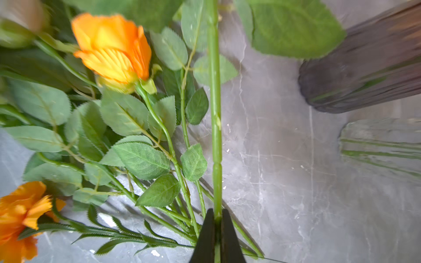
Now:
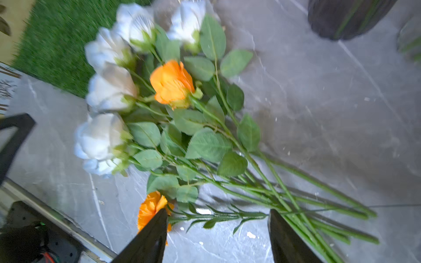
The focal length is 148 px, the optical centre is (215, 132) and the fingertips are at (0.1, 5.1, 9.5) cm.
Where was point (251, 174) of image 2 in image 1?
[179, 197]
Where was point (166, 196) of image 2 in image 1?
[56, 192]
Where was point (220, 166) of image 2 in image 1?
[145, 190]
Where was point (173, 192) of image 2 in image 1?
[70, 189]
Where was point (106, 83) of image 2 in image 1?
out of view
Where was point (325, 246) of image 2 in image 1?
out of view
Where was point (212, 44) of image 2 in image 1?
[197, 27]
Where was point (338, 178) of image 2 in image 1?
[252, 222]
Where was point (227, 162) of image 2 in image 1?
[154, 191]
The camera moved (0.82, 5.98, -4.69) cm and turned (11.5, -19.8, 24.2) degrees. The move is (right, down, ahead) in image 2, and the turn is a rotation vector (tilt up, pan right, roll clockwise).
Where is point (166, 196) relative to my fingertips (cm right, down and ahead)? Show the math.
Same point in image 1: (56, 192)
Lens distortion: small
Without the rotation = (56, 192) rotated by (-11.5, 19.8, -24.2) degrees = (162, 257)
Shift in y = 257 - 196 = 61 px
Pixels from centre = 257 - 132 = 125 px
Depth = (focal length * move down - pixels from centre * move ahead) / shift = (148 * 5.98 - 125 * (-4.69)) / 61 = (885.04 - (-586.25)) / 61 = 1471.29 / 61 = 24.1 cm
Right of the camera ~ -7.9 cm
Down from the camera ~ 9.9 cm
Offset = (right, down, depth) - fingertips = (-7.9, 9.9, 24.1) - (0.1, 5.1, 9.5) = (-8.0, 4.8, 14.6) cm
Is that point where the fingertips would close? no
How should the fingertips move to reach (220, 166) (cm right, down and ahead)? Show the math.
Same point in image 1: (145, 190)
Lens distortion: small
Without the rotation = (145, 190) rotated by (-11.5, 19.8, -24.2) degrees = (231, 236)
Shift in y = 236 - 166 = 70 px
Pixels from centre = 236 - 132 = 104 px
Depth = (focal length * move down - pixels from centre * move ahead) / shift = (148 * 5.98 - 104 * (-4.69)) / 70 = (885.04 - (-487.76)) / 70 = 1372.8 / 70 = 19.6 cm
Right of the camera ~ 0.7 cm
Down from the camera ~ 4.2 cm
Offset = (right, down, depth) - fingertips = (0.7, 4.2, 19.6) - (0.1, 5.1, 9.5) = (0.6, -0.9, 10.1) cm
Is that point where the fingertips would close? no
